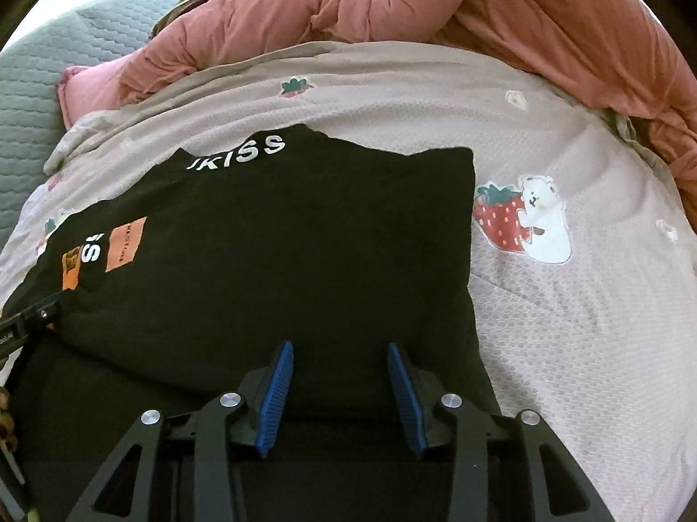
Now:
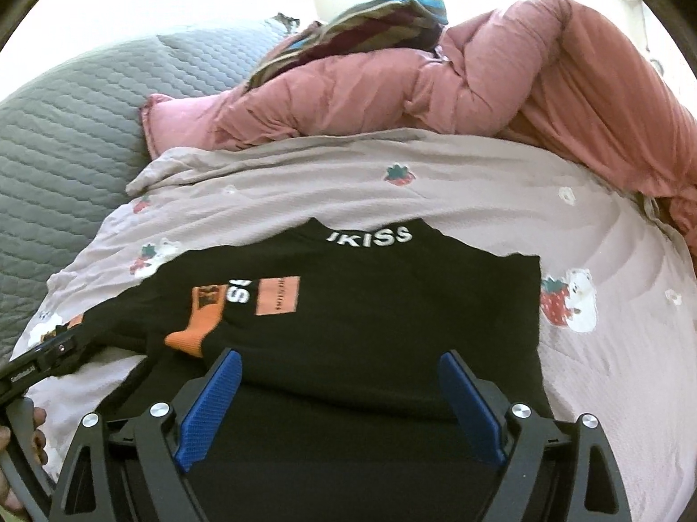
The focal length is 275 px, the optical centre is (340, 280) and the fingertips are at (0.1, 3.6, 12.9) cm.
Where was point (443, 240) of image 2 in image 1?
[328, 144]
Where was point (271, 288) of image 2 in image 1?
[119, 237]
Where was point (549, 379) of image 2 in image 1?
[495, 339]
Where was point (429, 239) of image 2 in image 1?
[309, 146]
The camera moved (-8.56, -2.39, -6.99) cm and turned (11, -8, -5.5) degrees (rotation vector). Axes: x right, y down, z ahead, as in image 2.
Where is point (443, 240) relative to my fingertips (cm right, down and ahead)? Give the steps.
Match in image 1: (328, 144)
Lens distortion: too large to triangulate
Depth by eye ≈ 28.6 cm
Right of the camera ≈ 11.3 cm
Down from the camera ≈ -4.4 cm
From the fingertips = (right, down, depth) - fingertips = (11.3, -4.4, 28.6) - (0.1, 3.6, 12.9) = (11.2, -8.0, 15.7) cm
Between the fingers? no
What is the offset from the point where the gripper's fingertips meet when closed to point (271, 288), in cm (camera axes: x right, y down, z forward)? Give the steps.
Match in image 1: (119, 237)
Lens distortion: too large to triangulate
Depth by eye ≈ 27.5 cm
Right of the camera ≈ -7.1 cm
Down from the camera ≈ 0.9 cm
From the fingertips = (right, down, depth) - fingertips = (-7.1, 0.9, 27.5) - (0.1, 3.6, 12.9) = (-7.2, -2.7, 14.6) cm
Between the fingers? no
